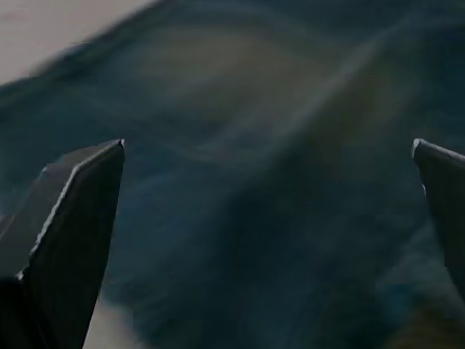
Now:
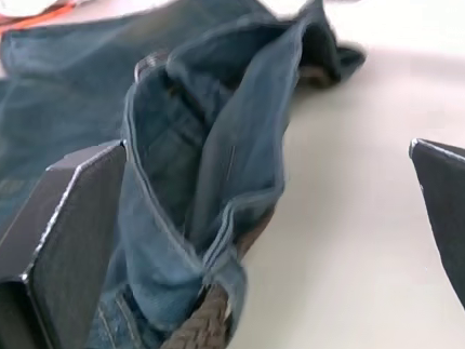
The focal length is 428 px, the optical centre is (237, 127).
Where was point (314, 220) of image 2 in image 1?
out of view
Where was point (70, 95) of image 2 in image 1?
[229, 7]
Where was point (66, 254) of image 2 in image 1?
on the gripper
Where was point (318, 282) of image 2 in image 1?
out of view
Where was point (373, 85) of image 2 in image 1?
out of view
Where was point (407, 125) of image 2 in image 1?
out of view
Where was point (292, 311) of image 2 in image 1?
out of view
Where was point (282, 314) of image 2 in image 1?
out of view
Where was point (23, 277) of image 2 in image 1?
on the gripper
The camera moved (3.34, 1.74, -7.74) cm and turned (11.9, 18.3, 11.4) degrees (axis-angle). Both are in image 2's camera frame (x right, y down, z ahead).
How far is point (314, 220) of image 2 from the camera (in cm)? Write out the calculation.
In image 1: out of view, so can't triangulate
Depth by eye: about 23.9 cm
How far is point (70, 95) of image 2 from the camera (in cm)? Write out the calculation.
In image 1: (229, 7)
Lens distortion: small
Corrected for the turn = (229, 7) rotated by (-11.9, -18.3, -11.4) degrees = (74, 112)
Disparity in y = 112 - 95 = 17 px
Pixels from centre = 112 - 127 = -15 px
Depth = (focal length * move down - pixels from centre * move ahead) / disparity = (428 * 1.74 - (-15) * (-7.74)) / 17 = (744.72 - 116.1) / 17 = 628.62 / 17 = 37.0 cm
